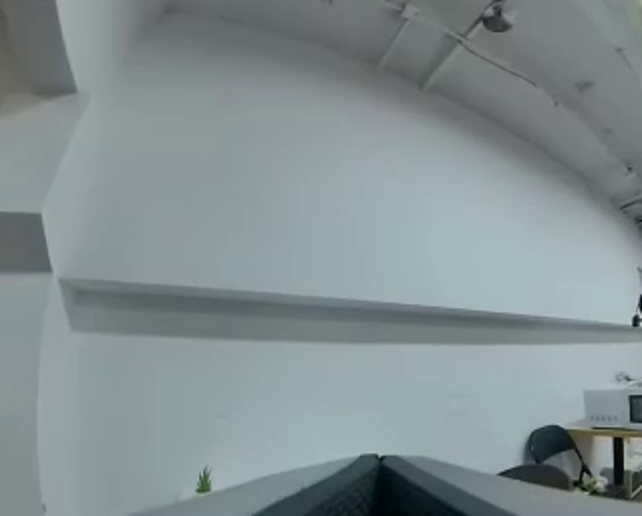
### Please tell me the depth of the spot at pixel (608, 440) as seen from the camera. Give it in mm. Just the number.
1552

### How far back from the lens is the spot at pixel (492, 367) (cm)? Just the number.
150.7

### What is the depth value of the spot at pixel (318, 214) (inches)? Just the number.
54.4

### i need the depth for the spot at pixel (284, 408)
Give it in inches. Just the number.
45.2

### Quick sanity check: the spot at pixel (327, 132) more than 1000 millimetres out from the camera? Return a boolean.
true

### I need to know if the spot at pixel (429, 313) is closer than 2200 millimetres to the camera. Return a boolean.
true

